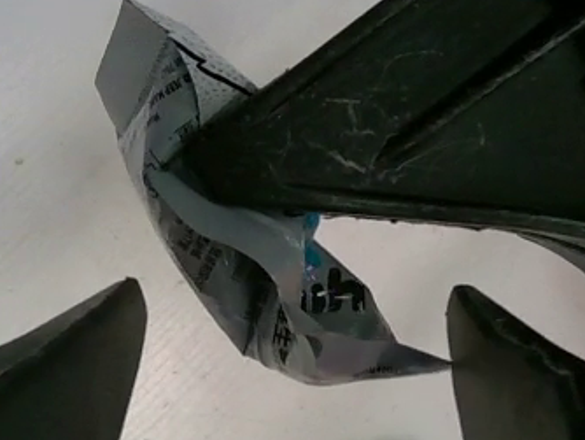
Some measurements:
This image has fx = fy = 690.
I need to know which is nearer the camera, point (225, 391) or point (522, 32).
point (522, 32)
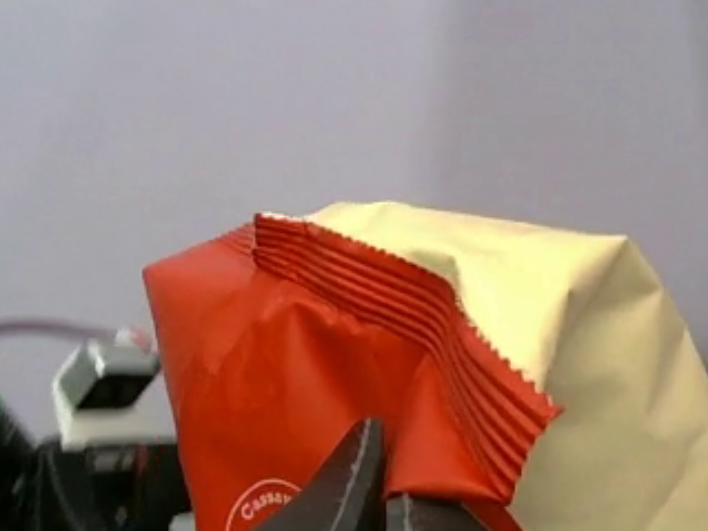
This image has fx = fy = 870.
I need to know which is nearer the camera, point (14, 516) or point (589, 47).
point (14, 516)
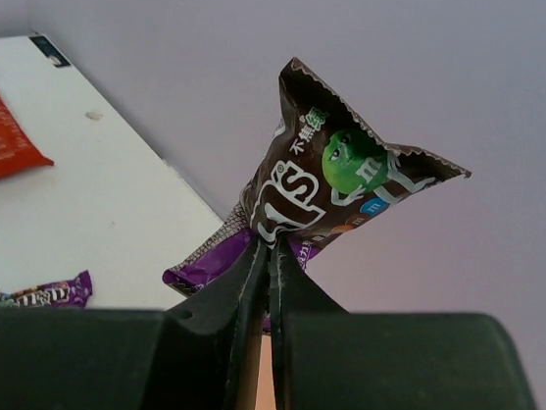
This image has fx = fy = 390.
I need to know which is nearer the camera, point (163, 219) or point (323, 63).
point (323, 63)
